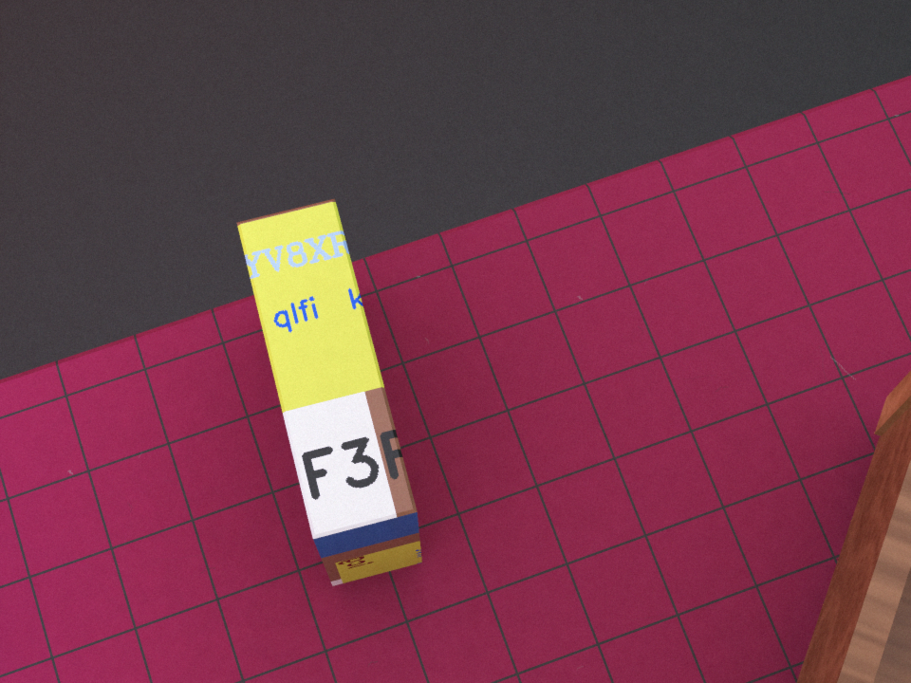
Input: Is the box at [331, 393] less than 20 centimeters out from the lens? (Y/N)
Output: N
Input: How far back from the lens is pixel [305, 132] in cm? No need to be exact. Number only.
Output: 154
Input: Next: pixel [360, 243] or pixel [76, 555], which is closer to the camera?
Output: pixel [76, 555]
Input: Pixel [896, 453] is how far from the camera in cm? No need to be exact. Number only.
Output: 43
